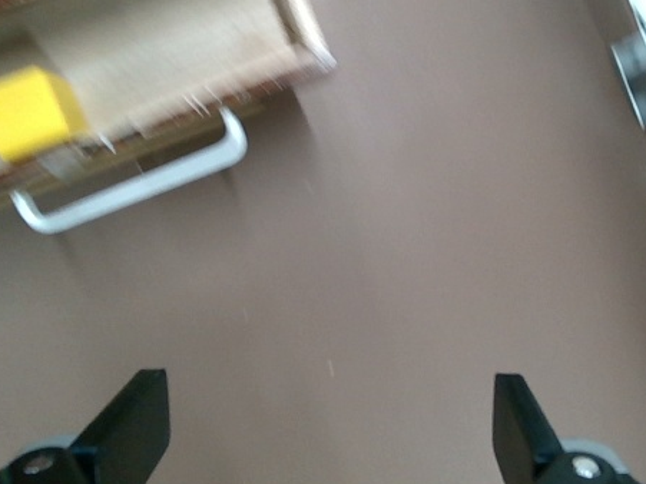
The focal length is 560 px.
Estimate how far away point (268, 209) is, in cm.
56.8
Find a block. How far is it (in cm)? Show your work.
Pixel: (25, 112)
Edges: (13, 73), (45, 150)
Span in pixels = sqrt((45 - 13)**2 + (150 - 73)**2) = 83 px
True span ~ 5.7 cm
Distance from the camera = focal length * true span / span in pixels = 560 * 5.7 / 83 = 38.5 cm
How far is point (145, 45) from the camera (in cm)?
43.2
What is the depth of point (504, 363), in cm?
59.7
